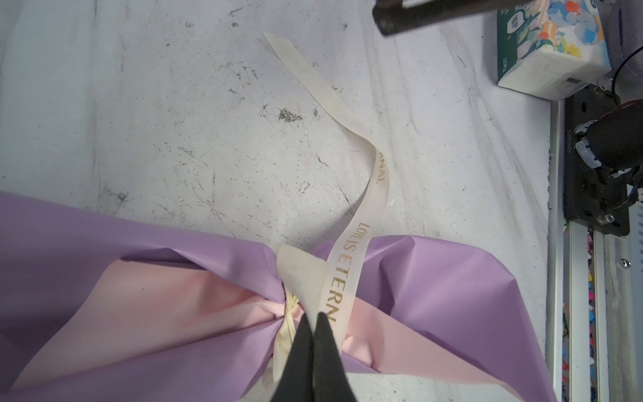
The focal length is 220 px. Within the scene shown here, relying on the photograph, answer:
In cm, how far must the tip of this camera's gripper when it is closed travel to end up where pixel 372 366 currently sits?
8.3

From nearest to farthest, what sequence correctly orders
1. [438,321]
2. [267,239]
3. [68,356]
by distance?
[68,356] → [438,321] → [267,239]

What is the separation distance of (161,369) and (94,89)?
280 millimetres

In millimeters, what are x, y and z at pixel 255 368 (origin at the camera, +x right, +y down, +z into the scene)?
(-39, 104, 148)

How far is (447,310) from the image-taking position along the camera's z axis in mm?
178

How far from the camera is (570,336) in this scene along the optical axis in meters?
0.235

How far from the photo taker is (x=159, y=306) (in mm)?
146

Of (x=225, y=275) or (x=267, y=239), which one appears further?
(x=267, y=239)

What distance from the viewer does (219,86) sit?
10.40 inches

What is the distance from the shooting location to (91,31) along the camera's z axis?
0.265 m

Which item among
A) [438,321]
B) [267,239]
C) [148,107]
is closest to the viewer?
[438,321]

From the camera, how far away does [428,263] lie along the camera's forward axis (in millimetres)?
181

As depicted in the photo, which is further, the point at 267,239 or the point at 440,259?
the point at 267,239

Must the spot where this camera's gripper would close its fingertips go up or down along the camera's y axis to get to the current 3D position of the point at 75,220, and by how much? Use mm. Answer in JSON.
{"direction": "up", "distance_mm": 40}

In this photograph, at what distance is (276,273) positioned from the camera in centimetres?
16.8

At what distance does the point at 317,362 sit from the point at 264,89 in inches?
10.58

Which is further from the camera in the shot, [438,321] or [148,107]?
[148,107]

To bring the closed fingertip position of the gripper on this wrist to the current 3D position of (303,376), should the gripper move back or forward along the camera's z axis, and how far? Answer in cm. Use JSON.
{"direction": "back", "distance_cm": 3.1}

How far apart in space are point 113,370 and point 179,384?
3.5 centimetres

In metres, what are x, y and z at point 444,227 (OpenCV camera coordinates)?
(0.142, 0.031, 0.248)

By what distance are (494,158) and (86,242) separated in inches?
14.99

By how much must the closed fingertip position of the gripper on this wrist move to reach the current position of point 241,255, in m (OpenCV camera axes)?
(-0.049, -0.014, 0.060)

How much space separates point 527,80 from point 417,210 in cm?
22.7

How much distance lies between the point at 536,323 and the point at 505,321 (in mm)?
115

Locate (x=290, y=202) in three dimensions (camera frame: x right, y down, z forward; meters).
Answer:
(-0.027, 0.005, 0.237)

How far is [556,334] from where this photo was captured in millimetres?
233

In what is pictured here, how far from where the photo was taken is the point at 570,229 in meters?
0.265
